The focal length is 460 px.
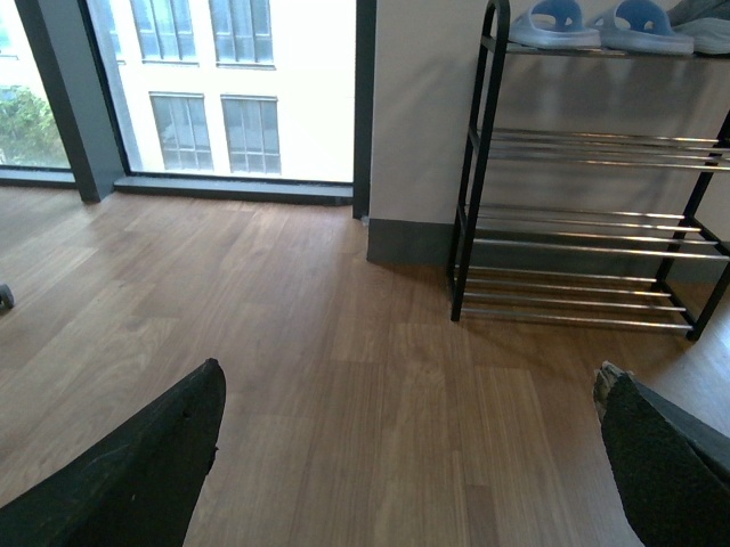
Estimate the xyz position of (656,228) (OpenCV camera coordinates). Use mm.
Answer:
(697, -123, 1077)

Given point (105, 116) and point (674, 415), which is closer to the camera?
point (674, 415)

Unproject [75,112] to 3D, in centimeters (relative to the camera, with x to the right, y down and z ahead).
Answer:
(-90.0, -52.4, 140.7)

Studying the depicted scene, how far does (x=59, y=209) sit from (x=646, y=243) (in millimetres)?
1693

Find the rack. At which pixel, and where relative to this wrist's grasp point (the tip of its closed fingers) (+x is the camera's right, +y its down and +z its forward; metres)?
(593, 149), offset (0.486, -0.302, 0.873)

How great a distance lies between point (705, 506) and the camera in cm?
6.9

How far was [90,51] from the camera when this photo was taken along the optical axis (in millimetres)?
1429

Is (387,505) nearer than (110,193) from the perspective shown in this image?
Yes

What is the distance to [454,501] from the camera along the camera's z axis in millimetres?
625

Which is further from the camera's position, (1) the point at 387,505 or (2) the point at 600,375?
(1) the point at 387,505

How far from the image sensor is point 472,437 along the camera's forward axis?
711 millimetres

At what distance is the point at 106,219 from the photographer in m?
1.38

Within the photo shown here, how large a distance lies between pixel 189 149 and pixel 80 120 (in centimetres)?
35.2

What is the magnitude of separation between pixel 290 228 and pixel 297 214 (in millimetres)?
96

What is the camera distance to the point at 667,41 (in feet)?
2.24

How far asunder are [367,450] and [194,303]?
536 mm

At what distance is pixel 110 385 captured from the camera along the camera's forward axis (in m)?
0.79

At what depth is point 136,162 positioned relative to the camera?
166.7 cm
